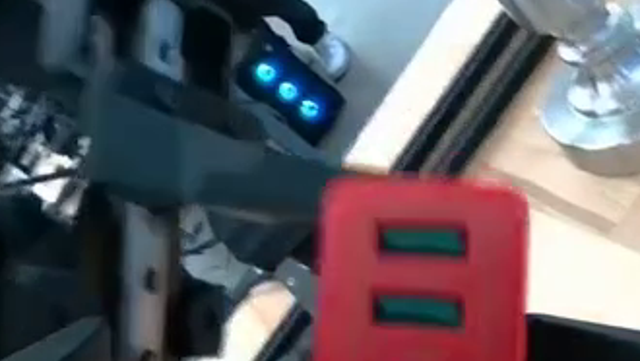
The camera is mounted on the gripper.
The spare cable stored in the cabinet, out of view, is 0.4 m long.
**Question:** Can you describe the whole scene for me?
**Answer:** A red rectangular piece with two dark green slots is in the foreground, in front of blurry dark mechanical parts. Behind it, a dark device shows three glowing blue lights, and a shiny silver object stands on a light wooden surface to the upper right. The view is tilted and somewhat blurred.

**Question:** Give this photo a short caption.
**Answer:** Red slotted piece above a cluttered workspace

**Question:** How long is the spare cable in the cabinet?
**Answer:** 0.4 m

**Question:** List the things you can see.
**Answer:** I can see a red piece with two slots, dark mechanical parts, a dark device with three blue lights, a shiny silver object and a light wooden surface.

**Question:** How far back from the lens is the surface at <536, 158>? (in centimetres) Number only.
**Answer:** 53.9

